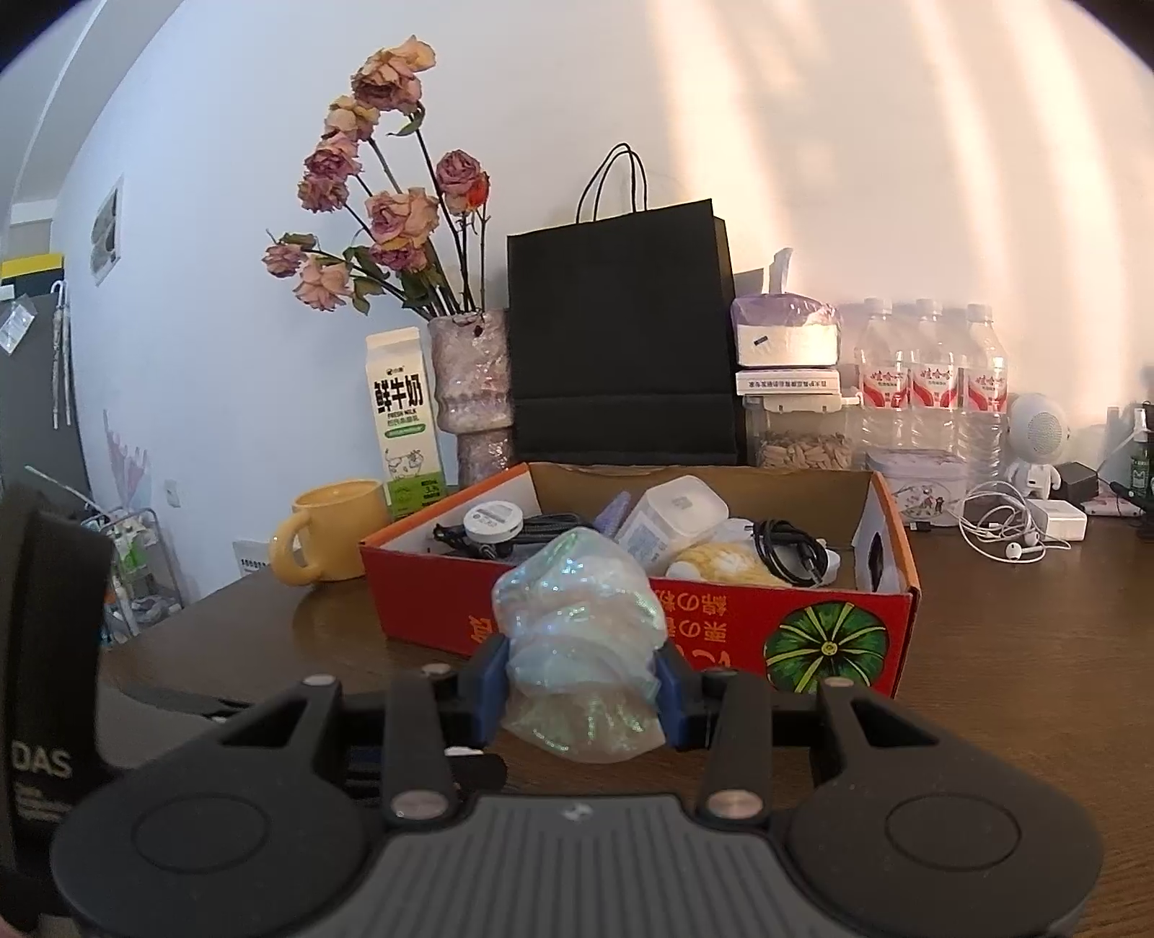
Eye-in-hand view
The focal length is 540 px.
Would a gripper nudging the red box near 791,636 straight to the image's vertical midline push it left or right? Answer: left
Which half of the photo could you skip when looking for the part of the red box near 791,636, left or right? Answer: left
